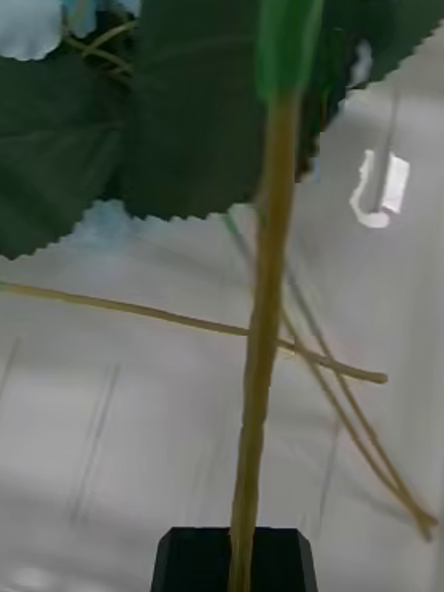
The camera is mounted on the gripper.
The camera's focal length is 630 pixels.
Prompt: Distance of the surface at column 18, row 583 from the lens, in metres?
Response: approximately 0.285 m

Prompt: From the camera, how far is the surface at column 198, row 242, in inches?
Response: approximately 12.6 in

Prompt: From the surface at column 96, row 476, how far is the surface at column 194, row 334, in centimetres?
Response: approximately 7.9 cm

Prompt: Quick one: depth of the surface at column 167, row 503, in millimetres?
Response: approximately 293 mm

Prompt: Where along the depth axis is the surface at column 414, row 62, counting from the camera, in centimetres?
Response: approximately 33.6 cm

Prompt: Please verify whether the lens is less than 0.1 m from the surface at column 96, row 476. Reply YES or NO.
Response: NO

